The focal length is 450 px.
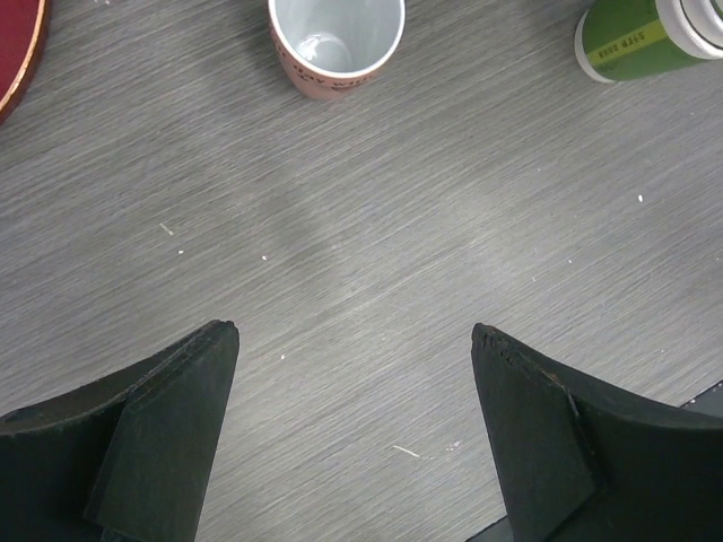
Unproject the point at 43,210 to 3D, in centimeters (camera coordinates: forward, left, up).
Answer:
(28.1, 20.4, 4.0)

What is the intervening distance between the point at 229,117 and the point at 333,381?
0.655 feet

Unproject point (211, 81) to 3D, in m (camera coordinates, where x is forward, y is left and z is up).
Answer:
(0.291, 0.099, 0.126)

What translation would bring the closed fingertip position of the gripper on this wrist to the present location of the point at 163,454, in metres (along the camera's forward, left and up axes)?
(-0.057, 0.038, -0.020)

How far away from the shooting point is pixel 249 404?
32.1 centimetres

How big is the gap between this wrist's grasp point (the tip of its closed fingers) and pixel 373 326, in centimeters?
18.4

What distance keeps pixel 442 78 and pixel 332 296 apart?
0.177 m

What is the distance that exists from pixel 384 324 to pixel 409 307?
0.075 ft

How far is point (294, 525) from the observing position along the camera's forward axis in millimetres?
339

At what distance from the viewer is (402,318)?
33.5 centimetres

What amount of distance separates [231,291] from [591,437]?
0.887 feet

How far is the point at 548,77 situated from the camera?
334 mm

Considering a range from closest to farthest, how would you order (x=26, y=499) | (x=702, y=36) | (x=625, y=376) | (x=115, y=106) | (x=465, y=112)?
1. (x=26, y=499)
2. (x=702, y=36)
3. (x=115, y=106)
4. (x=465, y=112)
5. (x=625, y=376)

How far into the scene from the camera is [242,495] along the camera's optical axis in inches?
12.94

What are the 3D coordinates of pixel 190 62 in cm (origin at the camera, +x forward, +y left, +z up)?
(28.7, 11.2, 13.8)

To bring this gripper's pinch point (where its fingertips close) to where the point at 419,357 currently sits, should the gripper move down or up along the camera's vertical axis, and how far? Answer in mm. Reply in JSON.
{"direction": "down", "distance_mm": 46}

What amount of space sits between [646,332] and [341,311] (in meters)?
0.266

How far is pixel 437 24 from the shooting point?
31.4cm

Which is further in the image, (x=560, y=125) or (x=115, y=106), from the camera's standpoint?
(x=560, y=125)

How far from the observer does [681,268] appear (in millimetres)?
377

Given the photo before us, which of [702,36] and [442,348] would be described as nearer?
[702,36]

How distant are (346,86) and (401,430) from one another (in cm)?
25.2

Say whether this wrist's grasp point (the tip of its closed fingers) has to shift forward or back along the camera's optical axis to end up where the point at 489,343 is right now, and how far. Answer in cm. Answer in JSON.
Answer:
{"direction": "back", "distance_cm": 2.3}

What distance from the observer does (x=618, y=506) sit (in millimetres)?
67

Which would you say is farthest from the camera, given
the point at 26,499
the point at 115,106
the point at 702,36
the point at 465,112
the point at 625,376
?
the point at 625,376

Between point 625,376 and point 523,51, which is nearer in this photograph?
point 523,51

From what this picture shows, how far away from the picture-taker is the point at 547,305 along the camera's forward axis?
0.357m
